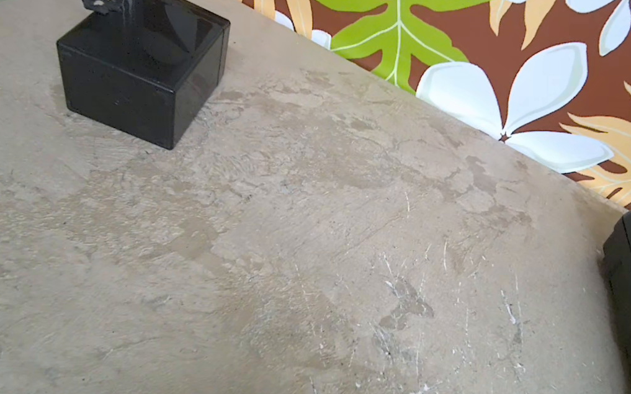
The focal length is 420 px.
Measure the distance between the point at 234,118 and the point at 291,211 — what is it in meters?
0.09

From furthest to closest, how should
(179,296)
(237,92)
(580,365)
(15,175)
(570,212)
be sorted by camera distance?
1. (570,212)
2. (237,92)
3. (580,365)
4. (15,175)
5. (179,296)

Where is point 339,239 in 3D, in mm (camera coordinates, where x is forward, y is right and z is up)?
(286, 17, -28)

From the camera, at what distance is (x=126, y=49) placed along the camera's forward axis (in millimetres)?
274

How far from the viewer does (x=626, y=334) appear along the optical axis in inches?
11.32

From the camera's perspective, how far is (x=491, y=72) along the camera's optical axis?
453 mm

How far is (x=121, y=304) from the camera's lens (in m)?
0.21

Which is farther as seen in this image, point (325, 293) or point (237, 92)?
point (237, 92)

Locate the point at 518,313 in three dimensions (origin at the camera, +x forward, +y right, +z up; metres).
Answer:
(0.288, 0.149, -0.080)

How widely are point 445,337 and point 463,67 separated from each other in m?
0.31

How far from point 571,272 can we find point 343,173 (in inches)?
8.31

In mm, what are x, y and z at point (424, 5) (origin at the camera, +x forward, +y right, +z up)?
(441, 113, 181)

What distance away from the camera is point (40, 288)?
0.21m

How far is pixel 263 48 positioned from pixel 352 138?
126 mm

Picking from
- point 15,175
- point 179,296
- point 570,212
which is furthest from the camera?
point 570,212

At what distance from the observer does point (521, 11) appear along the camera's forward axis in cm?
41.4

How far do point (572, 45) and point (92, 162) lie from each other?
43.5 cm

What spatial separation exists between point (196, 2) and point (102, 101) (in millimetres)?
207

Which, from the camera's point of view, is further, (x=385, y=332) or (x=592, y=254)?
(x=592, y=254)

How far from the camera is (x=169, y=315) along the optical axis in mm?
216

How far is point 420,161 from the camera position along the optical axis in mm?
377

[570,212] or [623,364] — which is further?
[570,212]

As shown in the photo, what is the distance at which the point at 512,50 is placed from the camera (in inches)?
17.15
